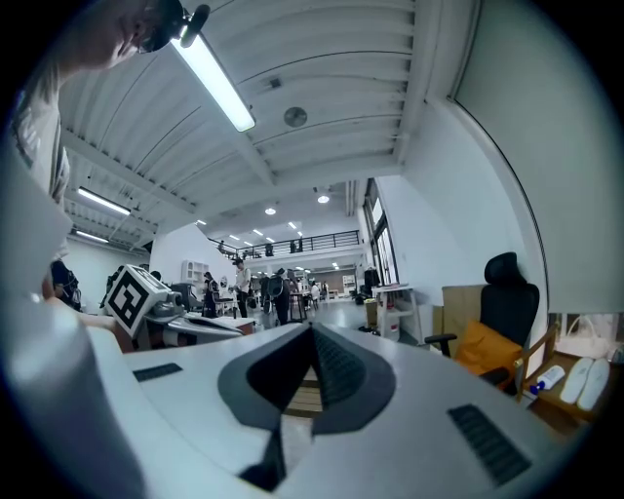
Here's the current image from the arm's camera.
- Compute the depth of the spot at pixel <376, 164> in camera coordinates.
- 1.85 m
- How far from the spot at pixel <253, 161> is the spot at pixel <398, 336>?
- 3.01 m
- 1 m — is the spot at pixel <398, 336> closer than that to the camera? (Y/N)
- N
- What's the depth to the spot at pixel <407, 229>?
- 2.07 m
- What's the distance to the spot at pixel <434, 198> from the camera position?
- 1.26 m
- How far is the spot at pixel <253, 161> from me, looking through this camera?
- 1.62 m
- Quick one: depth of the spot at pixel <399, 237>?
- 2.43 m
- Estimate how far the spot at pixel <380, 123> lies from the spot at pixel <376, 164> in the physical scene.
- 0.58 m
